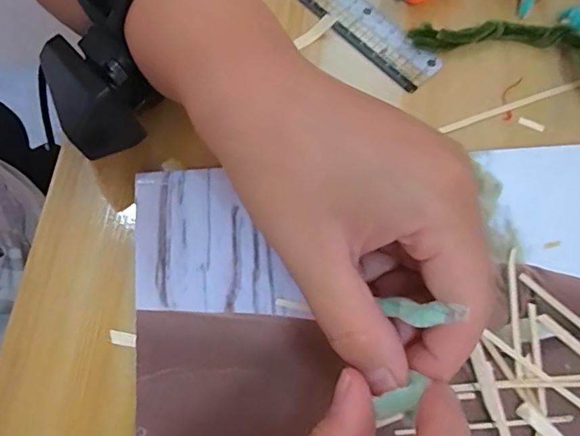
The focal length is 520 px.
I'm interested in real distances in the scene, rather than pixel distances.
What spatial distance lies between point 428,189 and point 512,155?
14.3cm

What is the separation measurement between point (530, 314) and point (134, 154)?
0.21 m

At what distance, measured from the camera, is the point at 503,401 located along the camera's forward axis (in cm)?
23.5

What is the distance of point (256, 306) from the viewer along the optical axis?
0.24 m

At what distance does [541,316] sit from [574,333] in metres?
0.02

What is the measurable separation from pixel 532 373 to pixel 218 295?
145mm

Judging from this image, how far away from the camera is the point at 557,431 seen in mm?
231

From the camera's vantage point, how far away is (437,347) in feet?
0.57

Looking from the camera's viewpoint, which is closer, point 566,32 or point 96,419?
point 96,419

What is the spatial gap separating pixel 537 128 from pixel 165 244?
209 mm

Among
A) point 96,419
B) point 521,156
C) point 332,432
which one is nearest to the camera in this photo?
point 332,432

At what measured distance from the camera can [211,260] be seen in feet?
0.81

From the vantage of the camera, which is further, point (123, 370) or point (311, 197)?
point (123, 370)

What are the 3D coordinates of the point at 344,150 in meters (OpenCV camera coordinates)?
(0.016, -0.020, 0.157)

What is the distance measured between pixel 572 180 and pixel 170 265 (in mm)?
207

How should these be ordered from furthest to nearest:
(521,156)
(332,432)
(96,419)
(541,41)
(541,41), (521,156), (96,419), (332,432)

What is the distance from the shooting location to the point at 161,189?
253 mm

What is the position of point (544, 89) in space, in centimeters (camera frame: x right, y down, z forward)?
(14.1, -7.2, 29.7)

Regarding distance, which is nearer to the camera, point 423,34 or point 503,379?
point 503,379

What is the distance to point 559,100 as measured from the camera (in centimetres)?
29.6

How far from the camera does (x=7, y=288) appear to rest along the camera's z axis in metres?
0.27

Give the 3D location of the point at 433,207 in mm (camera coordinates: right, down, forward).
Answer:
(42, -3, 155)

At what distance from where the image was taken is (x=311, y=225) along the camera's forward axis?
0.552 feet
